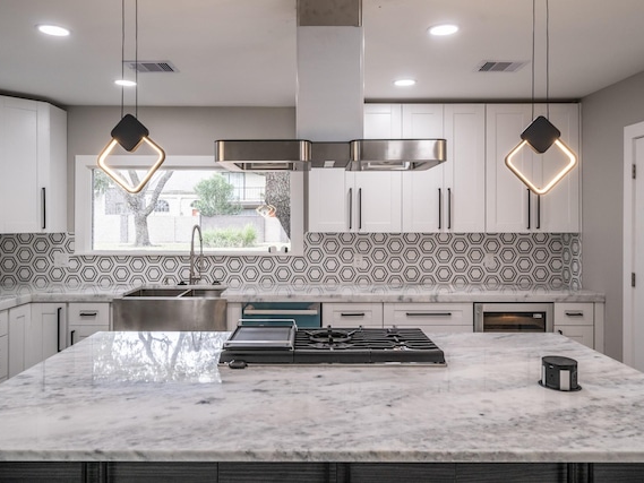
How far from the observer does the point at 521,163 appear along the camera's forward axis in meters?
4.49

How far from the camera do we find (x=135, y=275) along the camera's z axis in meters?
4.92

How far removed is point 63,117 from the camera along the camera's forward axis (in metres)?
4.79

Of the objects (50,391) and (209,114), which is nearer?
(50,391)

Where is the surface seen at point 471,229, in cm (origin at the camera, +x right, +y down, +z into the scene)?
(119, -10, 452)

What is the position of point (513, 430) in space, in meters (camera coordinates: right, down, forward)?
(0.49, 0.49, 1.46)

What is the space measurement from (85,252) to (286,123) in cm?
203

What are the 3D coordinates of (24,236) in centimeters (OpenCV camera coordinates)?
(-254, -4, 493)

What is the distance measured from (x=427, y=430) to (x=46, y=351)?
3.67 meters

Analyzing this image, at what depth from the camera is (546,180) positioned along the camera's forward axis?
4.54m

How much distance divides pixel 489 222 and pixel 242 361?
2981mm

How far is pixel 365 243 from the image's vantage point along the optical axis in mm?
4887

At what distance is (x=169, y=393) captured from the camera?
1.79 m

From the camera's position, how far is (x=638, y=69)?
3.64m

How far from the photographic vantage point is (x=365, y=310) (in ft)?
13.8

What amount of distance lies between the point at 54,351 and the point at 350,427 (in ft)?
11.5

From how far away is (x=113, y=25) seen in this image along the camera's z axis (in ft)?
9.61

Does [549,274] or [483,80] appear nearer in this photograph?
[483,80]

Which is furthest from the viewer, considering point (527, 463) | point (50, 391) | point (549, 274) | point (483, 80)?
point (549, 274)

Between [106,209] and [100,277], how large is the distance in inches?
23.3

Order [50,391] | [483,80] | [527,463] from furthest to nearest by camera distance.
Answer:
[483,80], [50,391], [527,463]

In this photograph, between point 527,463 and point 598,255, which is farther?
point 598,255

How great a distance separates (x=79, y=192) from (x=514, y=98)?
3.66 m
